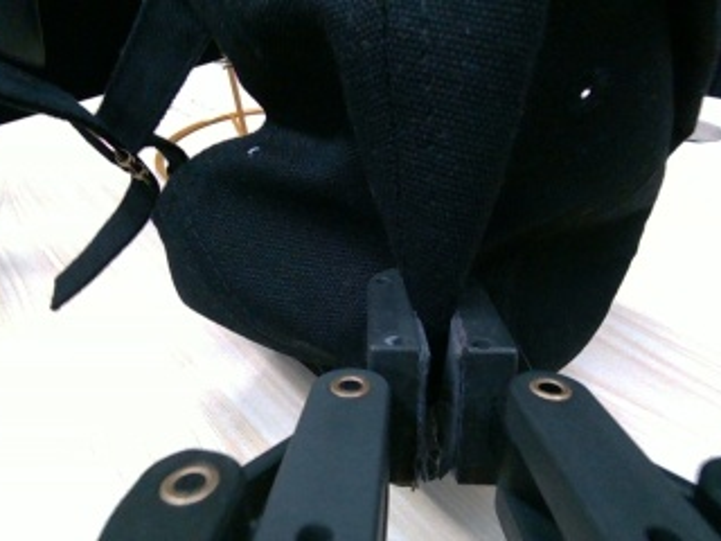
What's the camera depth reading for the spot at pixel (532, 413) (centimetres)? From the viewpoint of this photo, the spot at pixel (532, 413) is 6.3cm away.
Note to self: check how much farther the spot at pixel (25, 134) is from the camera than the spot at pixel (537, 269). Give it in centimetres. The range offset of the spot at pixel (25, 134) beyond the spot at pixel (537, 269) is 39.6cm.
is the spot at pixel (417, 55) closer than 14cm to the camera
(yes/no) Yes.
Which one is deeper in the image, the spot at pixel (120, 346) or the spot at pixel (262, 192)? Of the two, the spot at pixel (262, 192) and the spot at pixel (120, 346), the farther is the spot at pixel (120, 346).
